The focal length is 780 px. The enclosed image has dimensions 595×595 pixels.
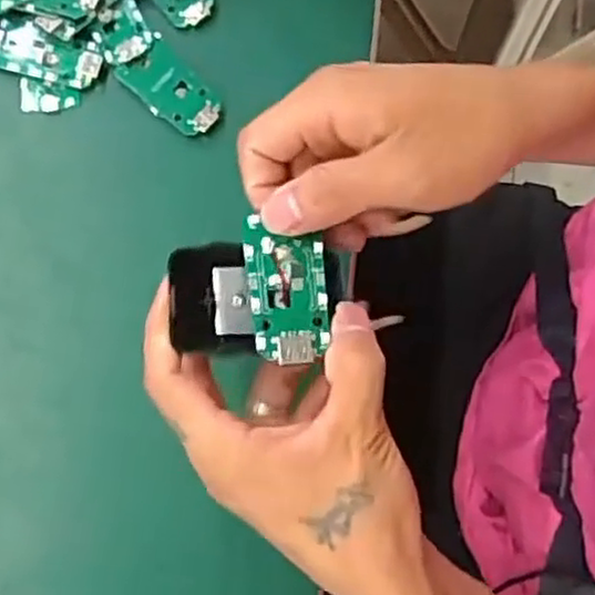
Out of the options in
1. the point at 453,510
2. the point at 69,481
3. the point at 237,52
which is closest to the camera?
the point at 69,481

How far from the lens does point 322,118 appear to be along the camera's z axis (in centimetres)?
29.7

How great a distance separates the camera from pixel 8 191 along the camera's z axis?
0.431 metres

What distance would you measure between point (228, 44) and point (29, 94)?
0.388 ft

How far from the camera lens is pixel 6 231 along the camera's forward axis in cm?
42.5

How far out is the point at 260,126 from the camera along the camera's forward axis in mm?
305

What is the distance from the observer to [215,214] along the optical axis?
1.428 feet

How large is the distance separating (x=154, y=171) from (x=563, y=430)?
0.990 feet

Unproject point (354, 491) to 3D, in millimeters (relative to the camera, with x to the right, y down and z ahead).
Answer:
(21, 72, 288)

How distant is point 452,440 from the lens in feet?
1.912

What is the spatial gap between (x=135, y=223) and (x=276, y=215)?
0.150 m

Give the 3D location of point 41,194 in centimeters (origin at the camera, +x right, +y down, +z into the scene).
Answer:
(-14.2, -5.7, 42.9)

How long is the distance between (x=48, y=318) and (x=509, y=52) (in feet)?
2.261

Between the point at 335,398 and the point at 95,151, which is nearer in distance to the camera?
the point at 335,398

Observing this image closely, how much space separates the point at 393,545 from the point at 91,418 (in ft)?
0.643

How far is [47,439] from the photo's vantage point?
405 mm

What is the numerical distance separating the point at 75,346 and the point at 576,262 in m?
0.345

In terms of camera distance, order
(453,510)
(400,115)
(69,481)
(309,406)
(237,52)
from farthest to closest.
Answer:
(453,510)
(237,52)
(69,481)
(309,406)
(400,115)

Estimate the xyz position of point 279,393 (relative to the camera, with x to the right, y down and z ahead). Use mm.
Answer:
(-8, 41, 335)

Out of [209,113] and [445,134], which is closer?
[445,134]

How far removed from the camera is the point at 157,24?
450 mm

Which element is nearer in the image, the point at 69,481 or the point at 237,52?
the point at 69,481

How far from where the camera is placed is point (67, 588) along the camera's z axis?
0.397 metres
